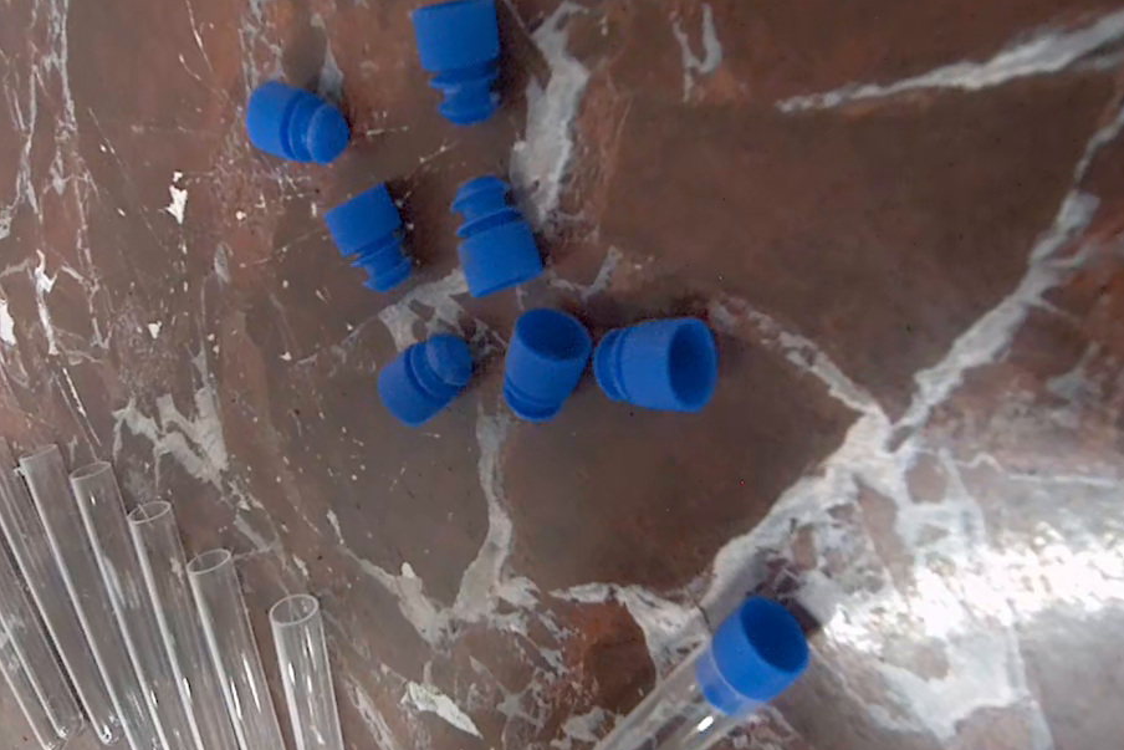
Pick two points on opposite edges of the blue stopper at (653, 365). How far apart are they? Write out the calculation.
Actual span ≈ 2.2 cm
Edge pixels: (594, 365), (718, 365)
Span in pixels = 718 - 594 = 124 px
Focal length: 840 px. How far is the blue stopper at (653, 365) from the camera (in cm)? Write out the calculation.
Distance = focal length × actual span / span in pixels = 840 × 2.2 / 124 = 14.9 cm
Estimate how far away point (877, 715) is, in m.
0.16
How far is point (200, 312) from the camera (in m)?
0.26
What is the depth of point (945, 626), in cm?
14.6
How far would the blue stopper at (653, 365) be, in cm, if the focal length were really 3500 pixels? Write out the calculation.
Distance = focal length × actual span / span in pixels = 3500 × 2.2 / 124 = 62.1 cm
